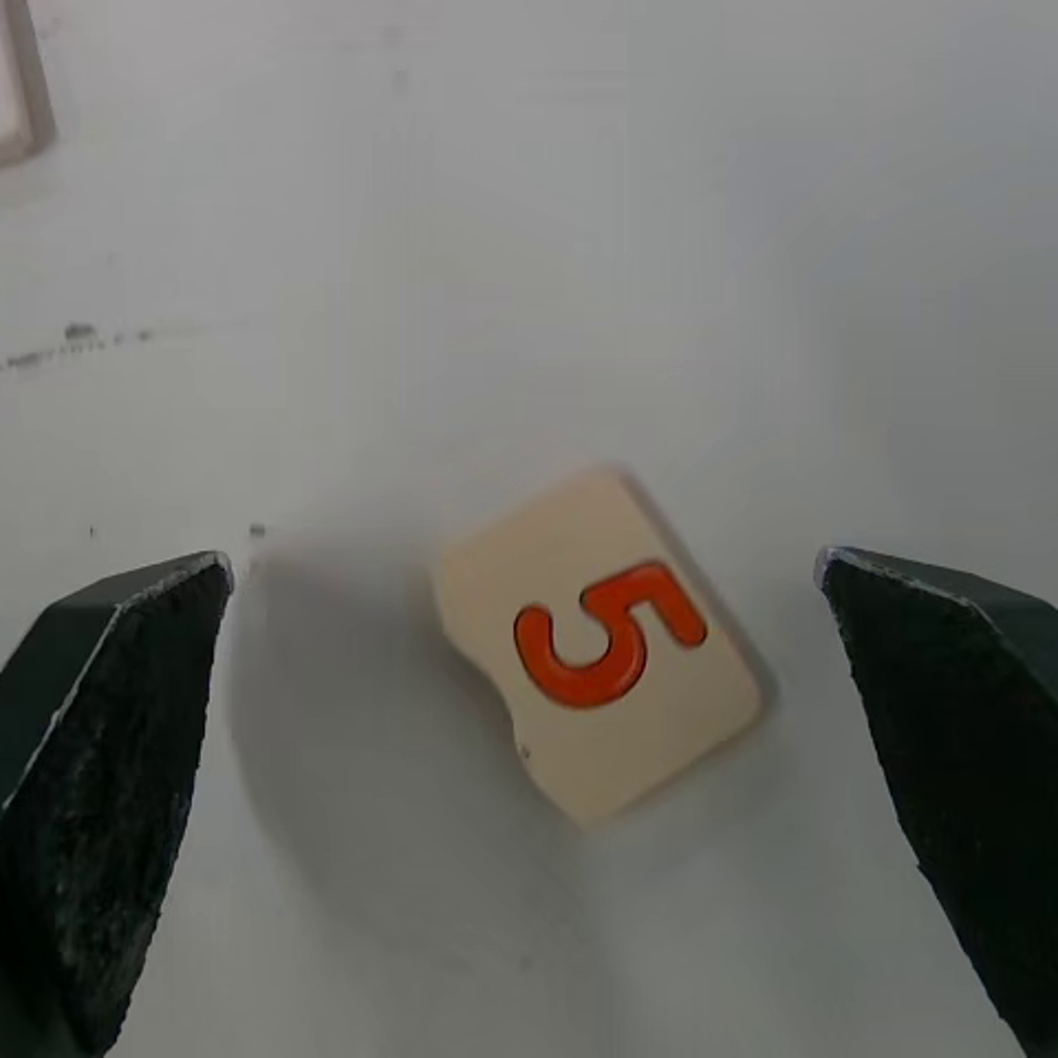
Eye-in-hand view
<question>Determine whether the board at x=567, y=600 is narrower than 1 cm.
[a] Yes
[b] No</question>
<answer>[b]</answer>
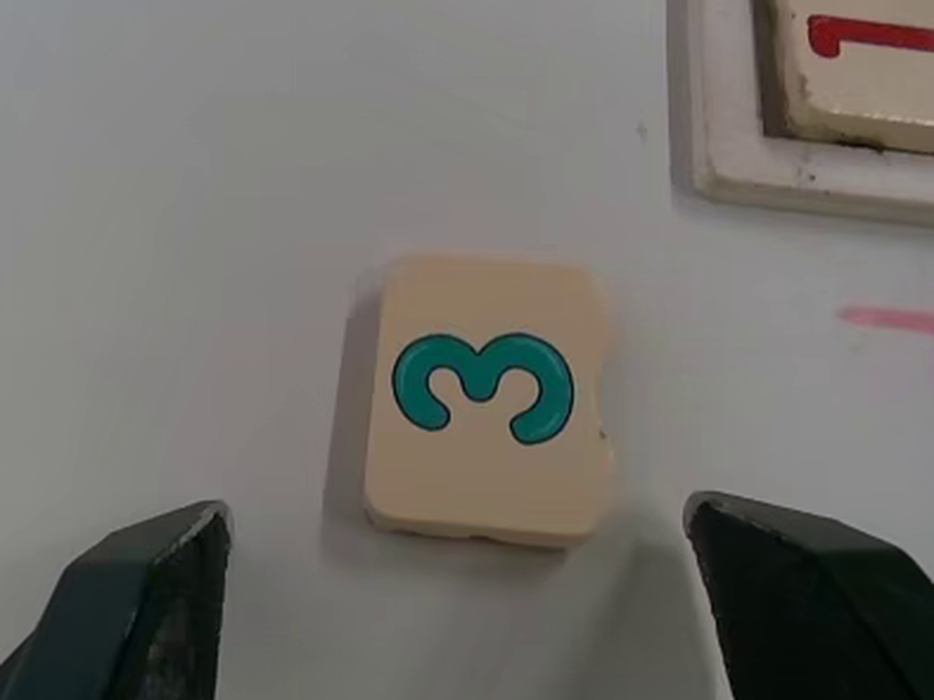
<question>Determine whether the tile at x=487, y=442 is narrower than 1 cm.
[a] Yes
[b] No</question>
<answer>[b]</answer>
